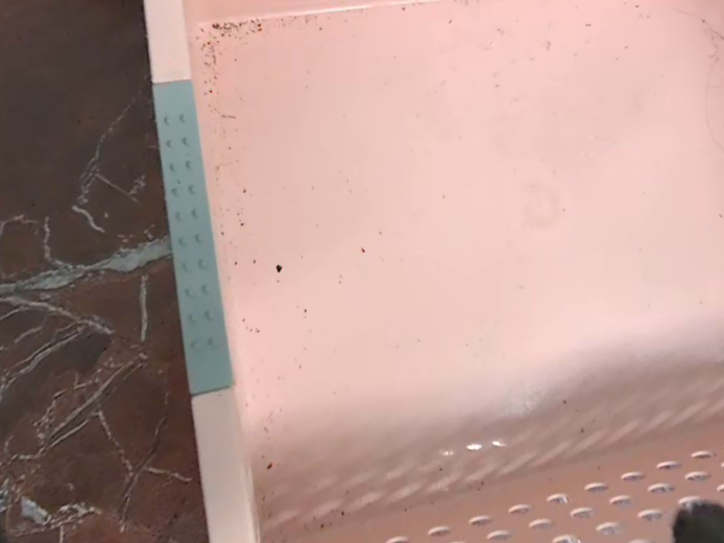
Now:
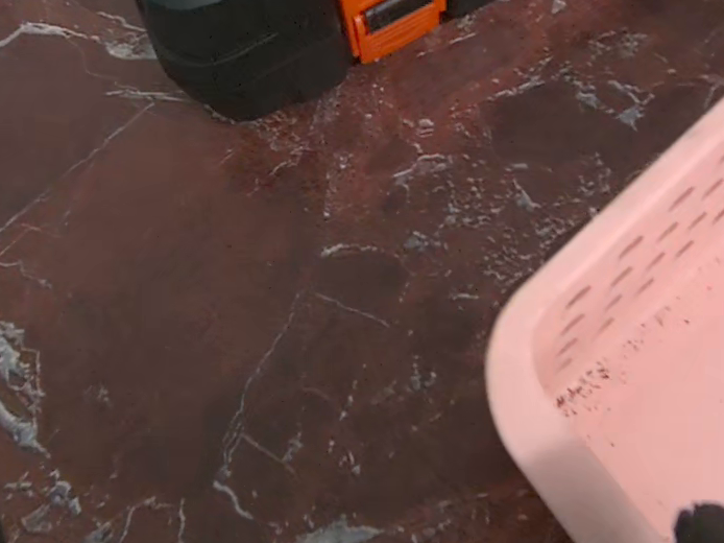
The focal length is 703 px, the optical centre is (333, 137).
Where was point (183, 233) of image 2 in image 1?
[44, 15]
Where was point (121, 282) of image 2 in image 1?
out of view
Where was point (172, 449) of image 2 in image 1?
[37, 181]
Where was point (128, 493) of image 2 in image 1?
out of view
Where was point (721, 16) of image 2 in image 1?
out of view
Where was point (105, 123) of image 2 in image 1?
out of view
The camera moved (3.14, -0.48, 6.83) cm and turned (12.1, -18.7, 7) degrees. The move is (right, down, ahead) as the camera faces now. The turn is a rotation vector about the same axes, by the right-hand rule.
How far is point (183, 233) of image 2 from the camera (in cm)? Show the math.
Match in image 1: (44, 15)
Lens distortion: small, but non-square pixels can throw off triangulation
Depth ≈ 24.1 cm
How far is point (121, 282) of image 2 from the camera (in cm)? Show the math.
Match in image 1: out of view, so can't triangulate
Depth ≈ 23.7 cm
